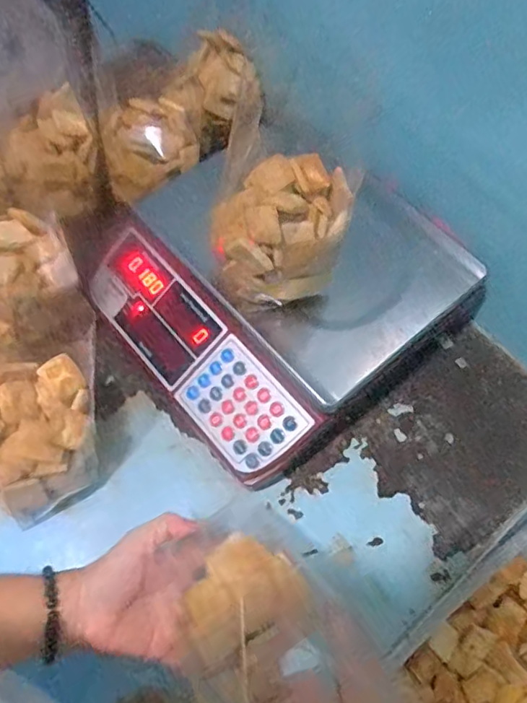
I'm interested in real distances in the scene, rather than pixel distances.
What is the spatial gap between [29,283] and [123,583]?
293 millimetres

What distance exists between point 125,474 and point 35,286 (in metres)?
0.208

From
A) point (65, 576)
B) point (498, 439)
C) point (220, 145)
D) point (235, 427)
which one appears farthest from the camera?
point (220, 145)

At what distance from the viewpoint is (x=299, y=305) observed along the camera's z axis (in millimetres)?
524

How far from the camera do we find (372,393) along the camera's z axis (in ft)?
2.007

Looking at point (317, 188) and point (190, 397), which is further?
point (190, 397)

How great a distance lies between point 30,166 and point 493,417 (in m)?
0.571

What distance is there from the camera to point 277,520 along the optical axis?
55.7 centimetres

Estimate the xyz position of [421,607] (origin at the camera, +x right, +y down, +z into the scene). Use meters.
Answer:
(0.148, 0.240, 0.529)

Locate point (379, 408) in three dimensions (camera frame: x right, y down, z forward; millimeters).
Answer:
(125, 61, 609)

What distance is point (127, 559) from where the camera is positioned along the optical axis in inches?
17.09

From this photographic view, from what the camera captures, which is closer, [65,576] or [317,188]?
[65,576]

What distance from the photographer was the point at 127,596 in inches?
17.07

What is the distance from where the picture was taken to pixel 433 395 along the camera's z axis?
62.1 cm

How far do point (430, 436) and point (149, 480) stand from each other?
0.979 feet

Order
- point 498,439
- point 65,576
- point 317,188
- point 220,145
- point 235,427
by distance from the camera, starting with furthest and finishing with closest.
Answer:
1. point 220,145
2. point 498,439
3. point 235,427
4. point 317,188
5. point 65,576

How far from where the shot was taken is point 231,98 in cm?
69.1

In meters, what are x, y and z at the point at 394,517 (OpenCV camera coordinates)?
(0.130, 0.165, 0.558)

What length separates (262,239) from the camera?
44.0cm

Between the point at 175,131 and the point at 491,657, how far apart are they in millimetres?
695

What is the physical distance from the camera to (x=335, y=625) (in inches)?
20.18

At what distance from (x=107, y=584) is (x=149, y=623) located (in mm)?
49
